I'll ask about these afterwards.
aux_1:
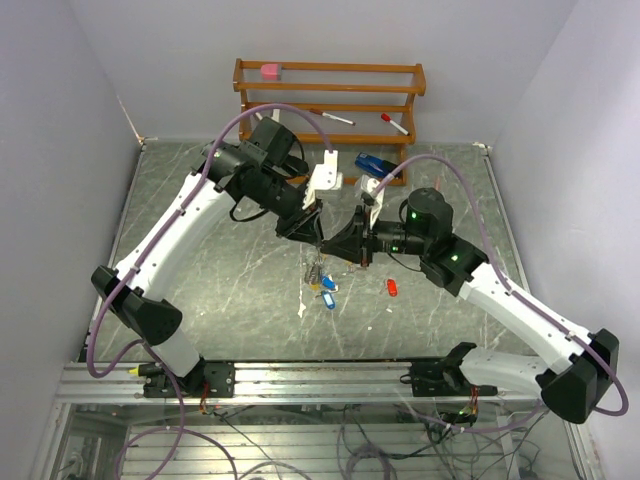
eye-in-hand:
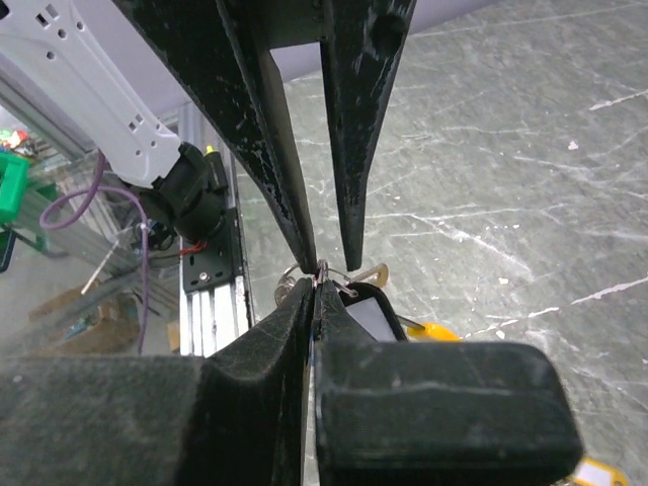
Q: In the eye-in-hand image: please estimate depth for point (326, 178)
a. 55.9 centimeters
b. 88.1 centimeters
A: a
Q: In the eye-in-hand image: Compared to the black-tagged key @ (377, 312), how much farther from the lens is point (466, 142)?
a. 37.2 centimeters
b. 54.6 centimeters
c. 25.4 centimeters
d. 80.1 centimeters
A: a
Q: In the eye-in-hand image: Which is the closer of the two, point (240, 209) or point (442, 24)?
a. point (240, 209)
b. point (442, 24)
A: a
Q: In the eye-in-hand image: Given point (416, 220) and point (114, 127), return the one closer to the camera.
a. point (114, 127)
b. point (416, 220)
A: a
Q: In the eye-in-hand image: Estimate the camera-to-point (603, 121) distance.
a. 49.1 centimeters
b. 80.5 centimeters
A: a
